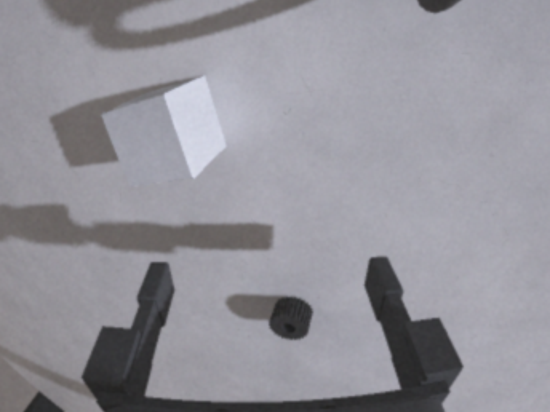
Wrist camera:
the block vert. offset from the gripper axis, wrist cam (centimeters):
up by 7.0
fingertip-to-gear lateral offset (centimeters):
right by 1.7
TCP delta to the spot at <248, 83> (centimeters):
left by 1.1, up by 8.7, forward by 4.9
TCP correction for the spot at <344, 75> (centimeters):
right by 3.7, up by 9.4
fingertip-to-block lateral offset (centimeters):
left by 4.9
gripper advance needed to reach the gear (centimeters):
3.3
